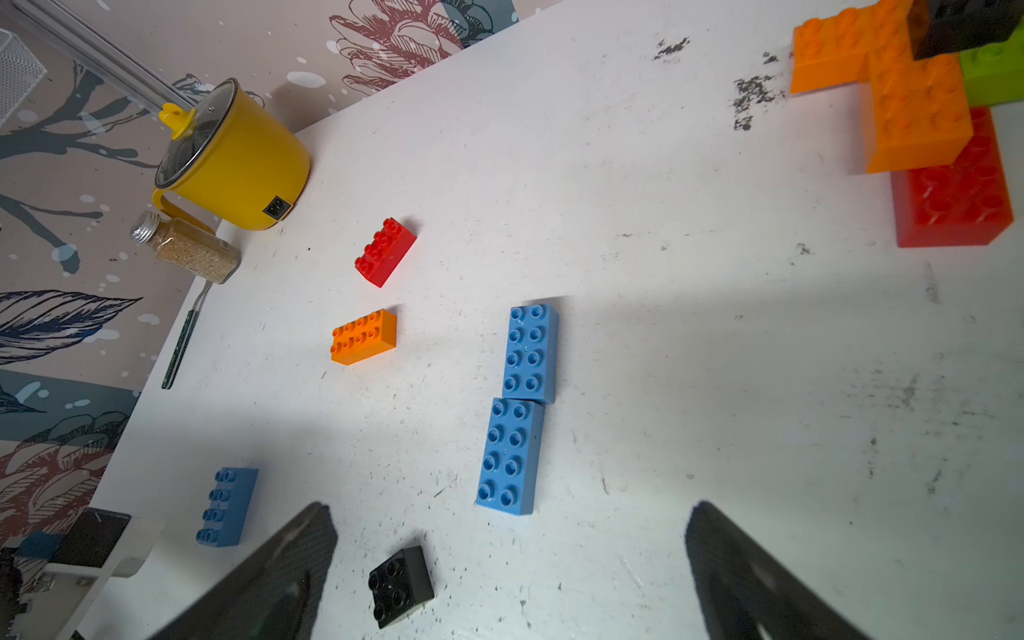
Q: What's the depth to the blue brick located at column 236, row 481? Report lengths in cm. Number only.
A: 34.8
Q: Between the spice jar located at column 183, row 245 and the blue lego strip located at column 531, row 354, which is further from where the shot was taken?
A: spice jar
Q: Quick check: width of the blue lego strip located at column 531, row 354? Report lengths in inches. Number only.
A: 1.4
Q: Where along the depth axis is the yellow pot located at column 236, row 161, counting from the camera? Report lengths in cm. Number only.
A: 46.7
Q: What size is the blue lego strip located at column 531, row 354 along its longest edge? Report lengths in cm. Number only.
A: 6.2
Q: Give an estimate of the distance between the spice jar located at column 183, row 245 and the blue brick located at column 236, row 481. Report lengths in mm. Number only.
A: 346
